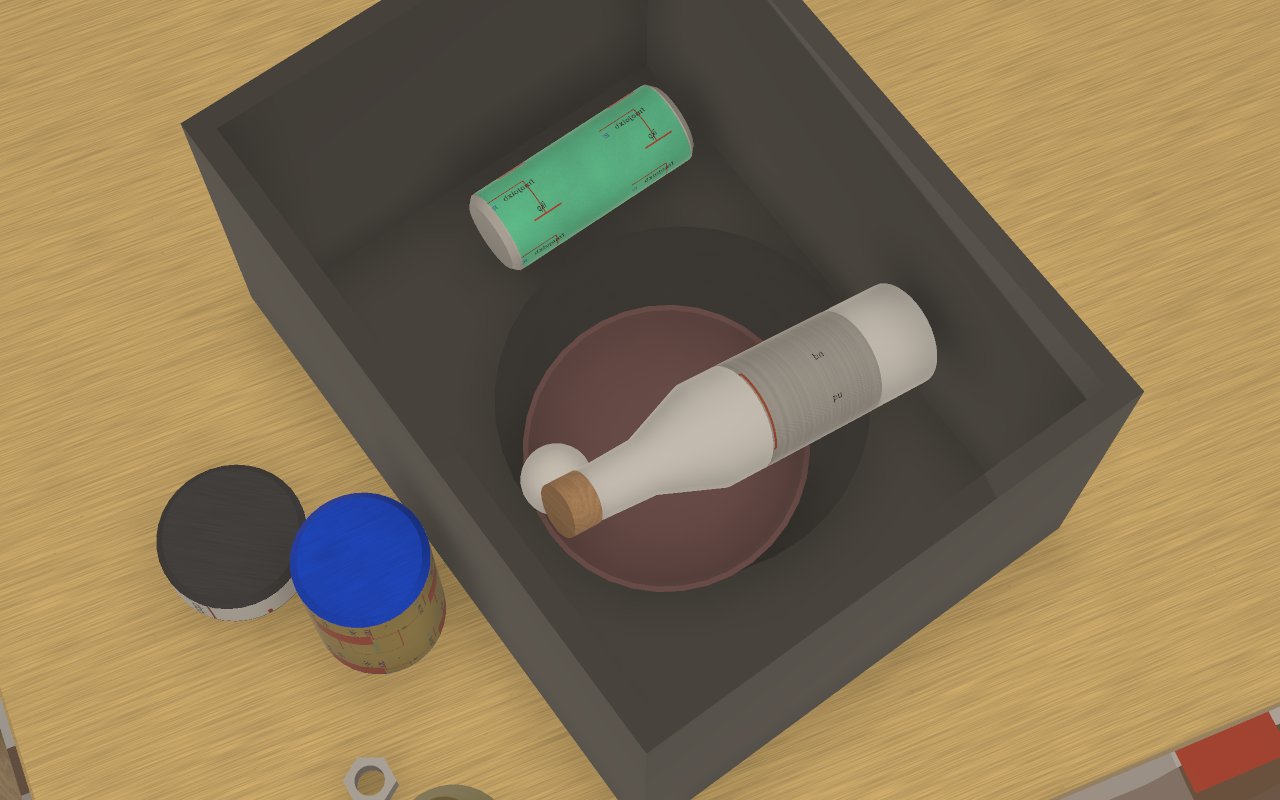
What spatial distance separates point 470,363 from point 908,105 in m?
0.32

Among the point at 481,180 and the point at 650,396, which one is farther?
the point at 481,180

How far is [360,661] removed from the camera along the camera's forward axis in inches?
46.63

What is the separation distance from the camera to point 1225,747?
1.83m

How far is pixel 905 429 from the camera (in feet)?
4.15

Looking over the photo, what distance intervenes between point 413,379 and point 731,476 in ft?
0.82

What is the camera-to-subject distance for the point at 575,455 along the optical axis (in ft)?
3.85

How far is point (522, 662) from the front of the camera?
3.921 ft

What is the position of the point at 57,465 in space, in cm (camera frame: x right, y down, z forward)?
(-34.1, 3.8, 125.7)

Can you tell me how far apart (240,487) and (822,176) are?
373 mm

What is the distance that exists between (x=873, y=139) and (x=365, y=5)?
41.0cm

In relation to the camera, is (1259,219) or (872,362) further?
(1259,219)

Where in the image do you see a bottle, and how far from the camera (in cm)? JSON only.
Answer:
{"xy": [757, 407], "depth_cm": 110.7}

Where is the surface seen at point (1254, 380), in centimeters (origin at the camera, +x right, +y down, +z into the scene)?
(36.7, -1.2, 128.0)

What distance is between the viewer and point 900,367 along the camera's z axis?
1.15 metres

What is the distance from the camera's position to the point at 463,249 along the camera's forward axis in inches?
51.38

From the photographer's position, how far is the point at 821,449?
124.6 cm

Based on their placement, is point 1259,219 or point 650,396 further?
point 1259,219
